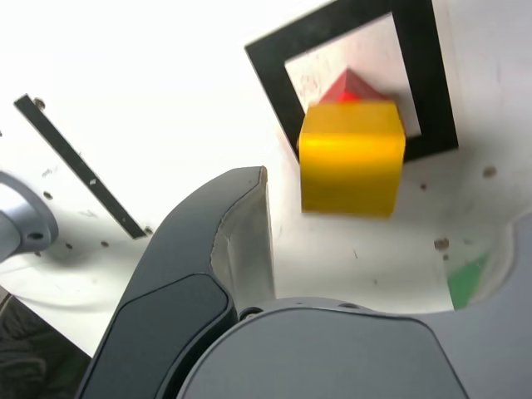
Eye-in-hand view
Which direction on screen, down or up, brings the green cube at (465, 278) to the red cube at (347, 88)?
up
To get to the red cube at (347, 88) in this view, which way must the green cube at (465, 278) slide, left or right?
left
Is the yellow cube at (352, 166) narrow enough to fit in a gripper that opens to 2 centimetres?
No.
